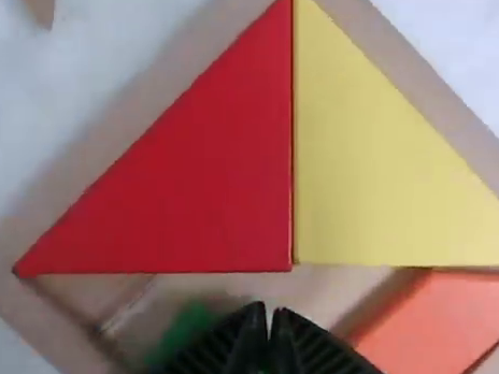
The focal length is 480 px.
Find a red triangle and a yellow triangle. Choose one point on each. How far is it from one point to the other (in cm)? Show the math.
Red triangle: at (197, 196), depth ≈ 12.0 cm
Yellow triangle: at (386, 195), depth ≈ 12.2 cm
Gap in the image plane ≈ 4.7 cm
Depth gap = 12.2 - 12.0 = 0.2 cm
Total distance = sqrt(gap in the image plane^2 + depth gap^2) = sqrt(4.7^2 + 0.2^2) = 4.7 cm
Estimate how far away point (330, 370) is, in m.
0.100
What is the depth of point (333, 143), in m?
0.120
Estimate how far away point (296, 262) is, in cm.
12.3
